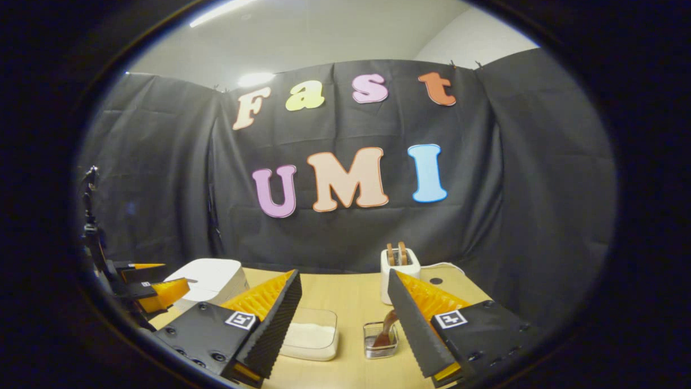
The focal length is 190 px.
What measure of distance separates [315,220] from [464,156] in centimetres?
84.8

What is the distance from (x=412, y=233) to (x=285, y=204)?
2.139 feet

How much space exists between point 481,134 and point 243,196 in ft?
4.484

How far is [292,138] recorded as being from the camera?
2.916 feet

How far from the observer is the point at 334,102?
0.878 m

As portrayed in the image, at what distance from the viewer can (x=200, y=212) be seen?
2.452 ft

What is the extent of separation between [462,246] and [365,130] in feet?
2.692

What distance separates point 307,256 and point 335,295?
34.3 cm

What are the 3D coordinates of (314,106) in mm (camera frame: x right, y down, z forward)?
(-167, -553, 879)

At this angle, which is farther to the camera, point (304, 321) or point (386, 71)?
point (386, 71)

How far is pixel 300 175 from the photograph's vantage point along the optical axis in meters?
0.889

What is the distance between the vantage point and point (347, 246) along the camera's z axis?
2.831 feet

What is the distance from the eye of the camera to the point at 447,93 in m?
0.793

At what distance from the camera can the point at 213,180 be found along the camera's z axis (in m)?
0.867

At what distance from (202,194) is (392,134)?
110.3 centimetres

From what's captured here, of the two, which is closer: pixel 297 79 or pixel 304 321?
pixel 304 321

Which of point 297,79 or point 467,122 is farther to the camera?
point 297,79

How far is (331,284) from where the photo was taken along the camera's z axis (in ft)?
2.245

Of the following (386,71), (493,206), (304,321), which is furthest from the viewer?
(386,71)

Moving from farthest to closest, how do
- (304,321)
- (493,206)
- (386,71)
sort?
(386,71), (493,206), (304,321)

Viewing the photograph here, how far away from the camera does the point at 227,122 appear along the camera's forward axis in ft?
2.913

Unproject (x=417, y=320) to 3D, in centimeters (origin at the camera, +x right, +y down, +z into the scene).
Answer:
(3.9, 7.6, 6.8)

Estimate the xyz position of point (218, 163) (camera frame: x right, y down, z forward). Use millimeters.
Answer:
(-748, -213, 861)
